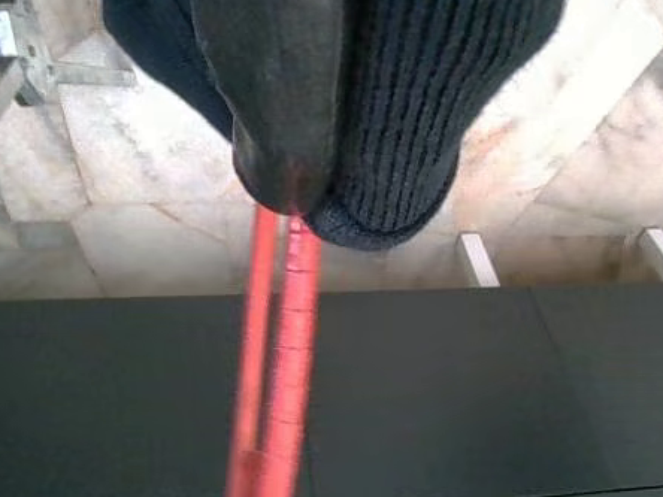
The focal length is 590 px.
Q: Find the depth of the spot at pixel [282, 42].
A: approximately 6.0 cm
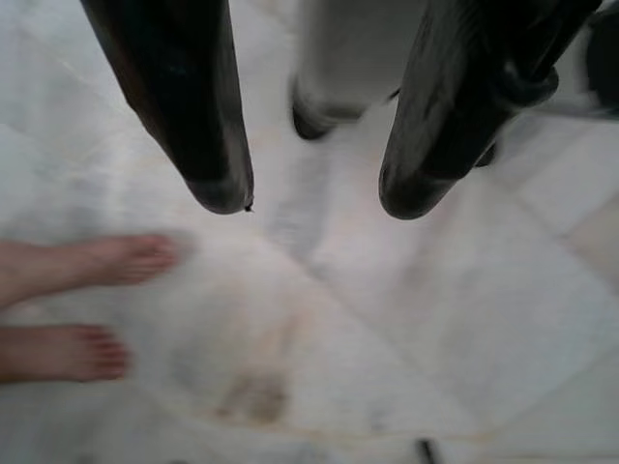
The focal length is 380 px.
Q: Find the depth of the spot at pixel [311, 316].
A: approximately 60.5 cm
